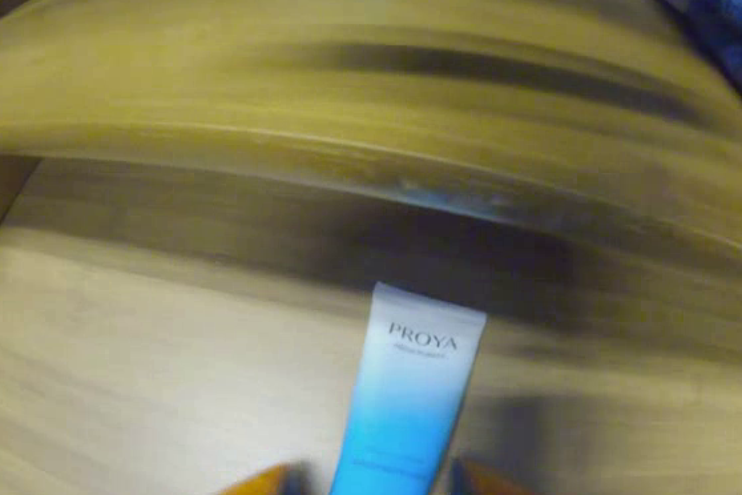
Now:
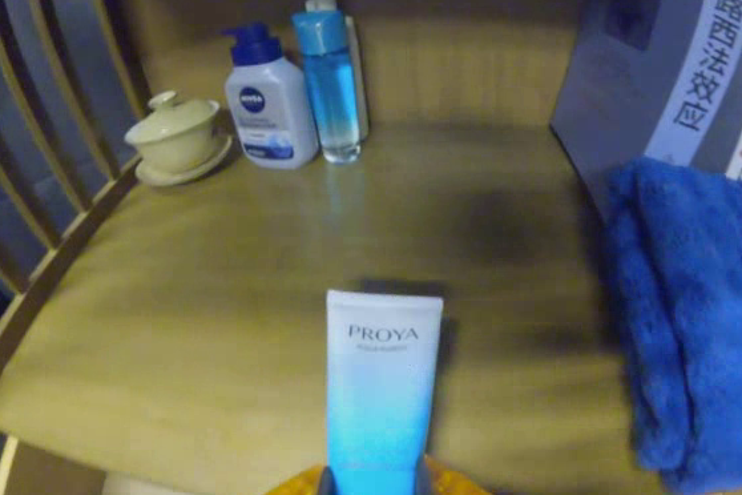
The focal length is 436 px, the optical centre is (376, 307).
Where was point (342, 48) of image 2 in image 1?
out of view
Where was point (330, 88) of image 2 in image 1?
out of view
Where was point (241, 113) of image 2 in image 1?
out of view
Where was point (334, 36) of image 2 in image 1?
out of view
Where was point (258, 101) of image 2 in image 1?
out of view
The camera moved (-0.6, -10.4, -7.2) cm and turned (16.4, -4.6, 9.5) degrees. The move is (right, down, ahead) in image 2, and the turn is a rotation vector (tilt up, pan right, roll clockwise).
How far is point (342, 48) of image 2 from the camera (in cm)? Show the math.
In image 1: out of view, so can't triangulate
Depth ≈ 25.9 cm
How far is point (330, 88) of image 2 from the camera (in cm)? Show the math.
In image 1: out of view, so can't triangulate
Depth ≈ 29.0 cm
